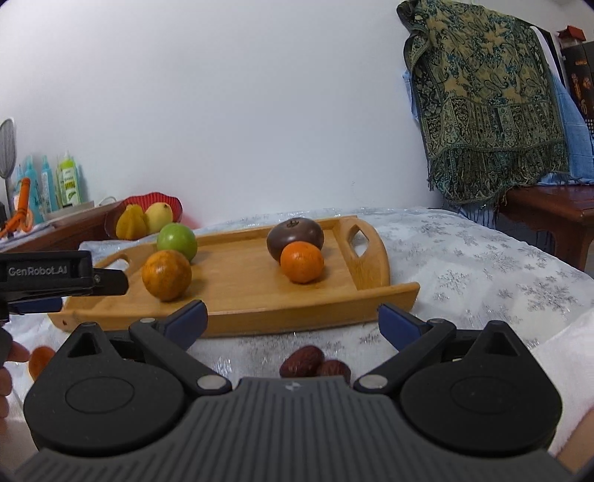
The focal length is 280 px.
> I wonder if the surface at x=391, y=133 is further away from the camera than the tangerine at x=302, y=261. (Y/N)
Y
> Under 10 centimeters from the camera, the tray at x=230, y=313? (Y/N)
N
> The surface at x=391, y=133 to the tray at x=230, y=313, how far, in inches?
Roughly 28.1 inches in a straight line.
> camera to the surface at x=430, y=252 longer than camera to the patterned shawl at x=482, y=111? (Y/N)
N
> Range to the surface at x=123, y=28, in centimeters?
It's 62.4 centimeters away.
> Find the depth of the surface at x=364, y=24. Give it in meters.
The camera is 0.633 meters from the surface at x=364, y=24.
